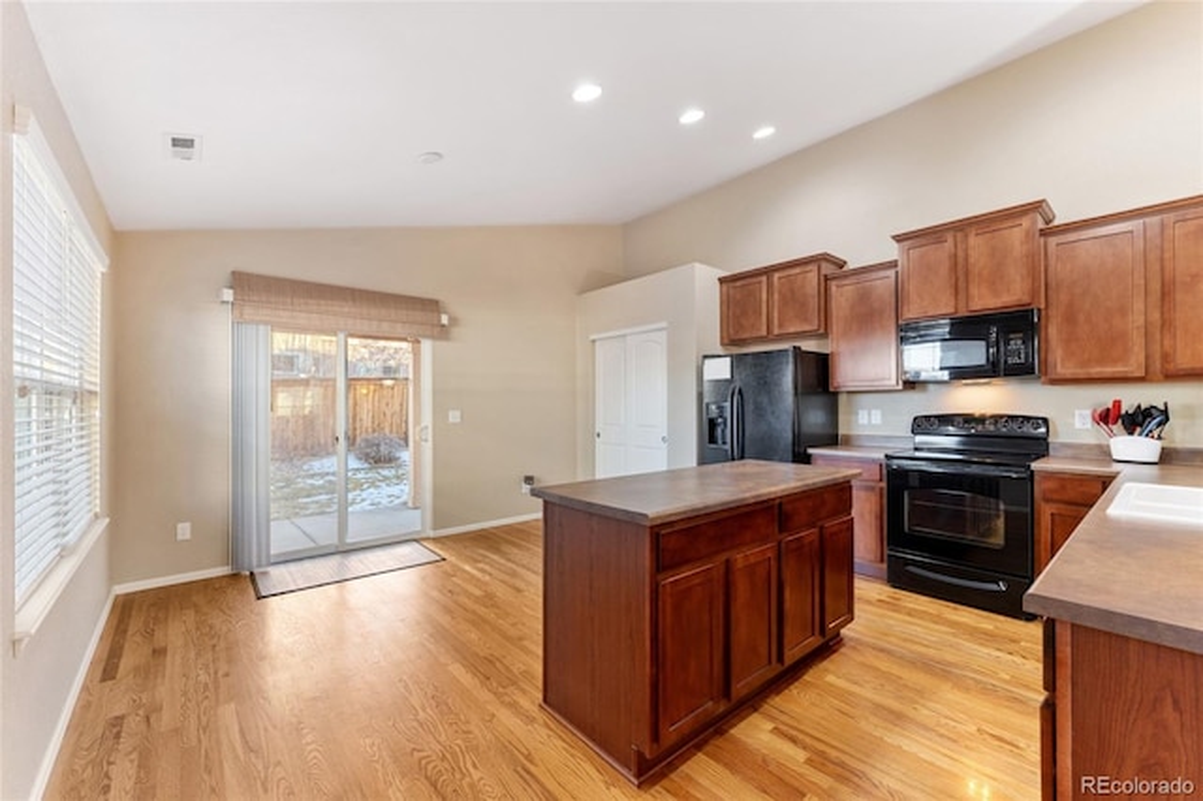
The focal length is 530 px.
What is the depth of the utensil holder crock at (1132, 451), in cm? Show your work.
Edge pixels: (1109, 447), (1162, 450)
Real span ≈ 29.4 cm
Span in pixels = √((1162 − 1109)² + (450 − 447)²) = 53 px
Distance = focal length × real span ÷ span in pixels = 530 × 29.4 ÷ 53 = 294.0 cm
